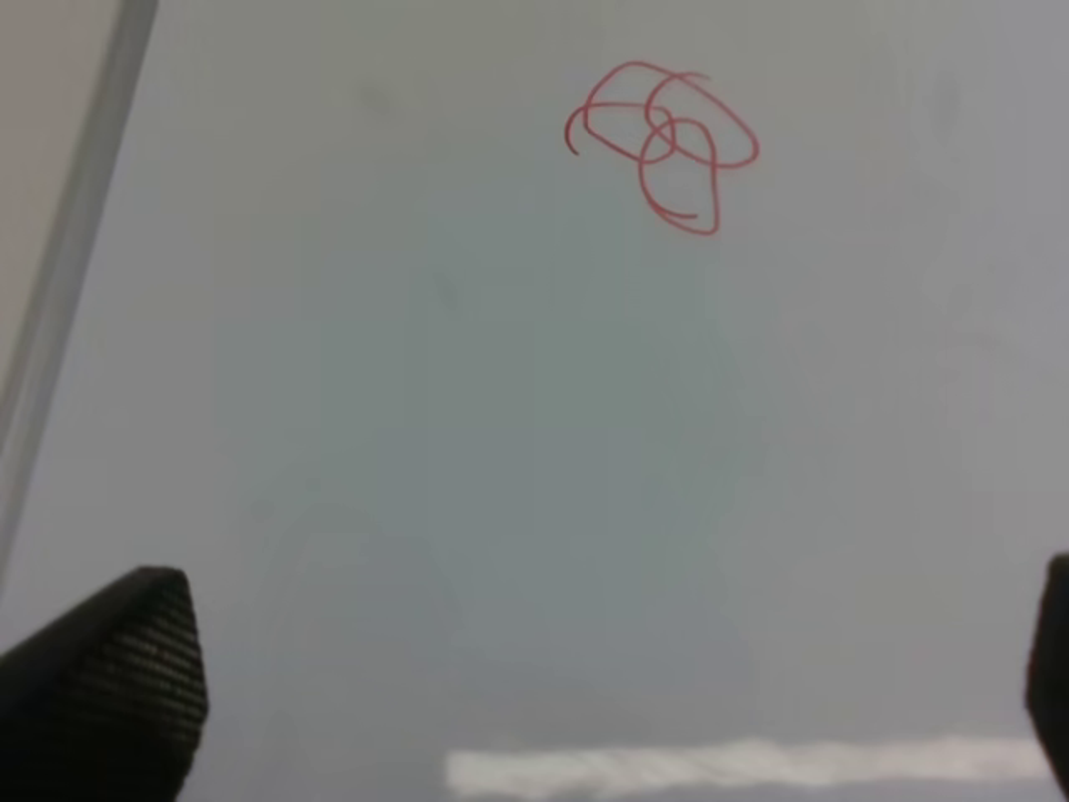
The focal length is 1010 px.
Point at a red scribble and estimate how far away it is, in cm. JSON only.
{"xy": [662, 124], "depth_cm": 49.0}
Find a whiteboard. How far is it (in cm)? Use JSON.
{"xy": [552, 492], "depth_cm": 40.3}
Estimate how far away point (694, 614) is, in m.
0.382
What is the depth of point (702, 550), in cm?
39.5
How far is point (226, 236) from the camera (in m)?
0.452
